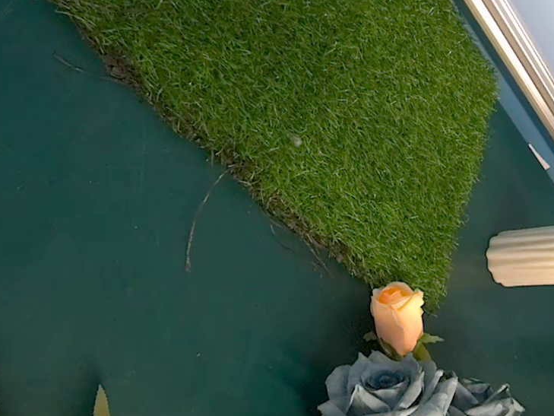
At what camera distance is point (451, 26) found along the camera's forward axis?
51.4 cm

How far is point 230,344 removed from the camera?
0.386 metres

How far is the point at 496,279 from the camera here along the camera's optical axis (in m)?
0.536

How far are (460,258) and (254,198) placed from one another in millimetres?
240

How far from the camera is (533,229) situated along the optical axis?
0.495 meters

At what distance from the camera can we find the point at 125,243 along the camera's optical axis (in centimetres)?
35.7

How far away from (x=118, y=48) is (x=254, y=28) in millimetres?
98

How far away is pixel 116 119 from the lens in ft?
1.179

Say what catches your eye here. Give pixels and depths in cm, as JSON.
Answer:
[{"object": "peach bud", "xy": [397, 318], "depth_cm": 41.2}]

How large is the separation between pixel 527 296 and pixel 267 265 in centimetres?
34.5

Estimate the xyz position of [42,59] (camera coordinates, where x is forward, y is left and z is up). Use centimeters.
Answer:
(34.2, 13.3, 8.5)

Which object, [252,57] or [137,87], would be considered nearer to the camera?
[137,87]

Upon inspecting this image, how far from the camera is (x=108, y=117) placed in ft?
1.171

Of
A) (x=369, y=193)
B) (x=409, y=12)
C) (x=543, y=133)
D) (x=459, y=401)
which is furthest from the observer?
(x=543, y=133)

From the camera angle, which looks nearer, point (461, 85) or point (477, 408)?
point (477, 408)

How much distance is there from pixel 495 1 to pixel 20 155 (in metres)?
0.412

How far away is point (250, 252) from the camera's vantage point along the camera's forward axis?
0.398 meters

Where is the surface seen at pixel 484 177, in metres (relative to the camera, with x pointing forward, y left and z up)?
(0.544, -0.235, 0.029)
